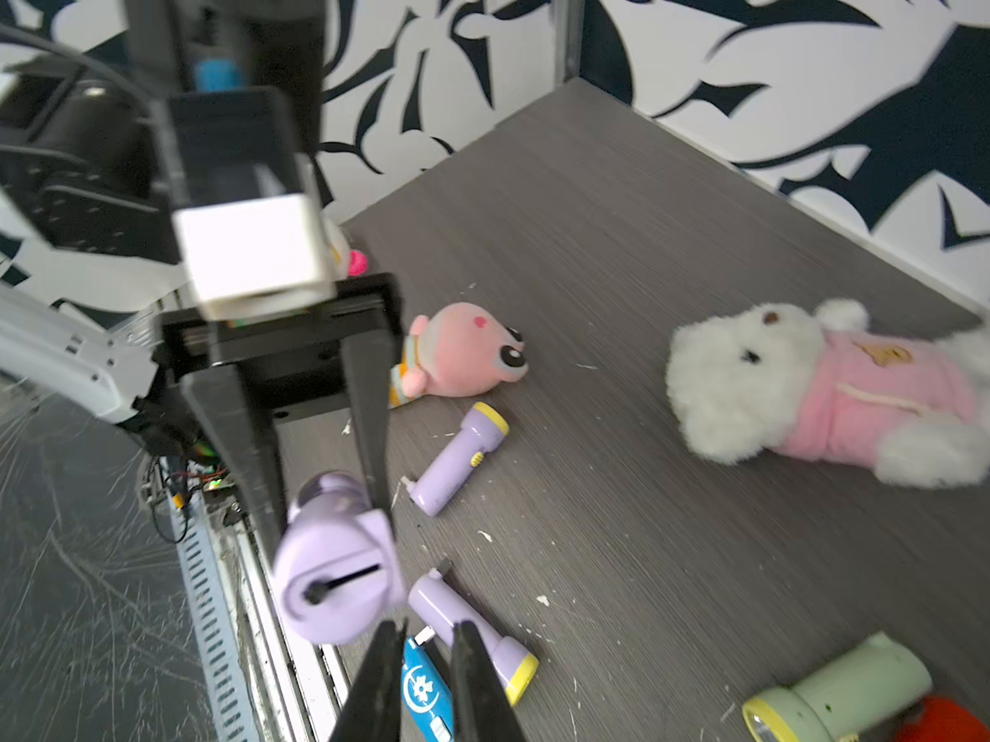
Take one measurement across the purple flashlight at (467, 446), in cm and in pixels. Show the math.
Actual size: about 12.0 cm
Endpoints: (415, 502), (498, 413)
Size in the image = sqrt((498 - 415)^2 + (502 - 413)^2) = 122 px
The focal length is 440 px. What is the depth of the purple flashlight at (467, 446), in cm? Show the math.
Distance = focal length * actual size / size in the image = 440 * 12.0 / 122 = 43.3 cm
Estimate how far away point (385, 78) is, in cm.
65.7
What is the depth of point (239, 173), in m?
0.102
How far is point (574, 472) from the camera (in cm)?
44.9
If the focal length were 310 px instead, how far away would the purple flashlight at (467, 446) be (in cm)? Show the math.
Distance = focal length * actual size / size in the image = 310 * 12.0 / 122 = 30.5 cm
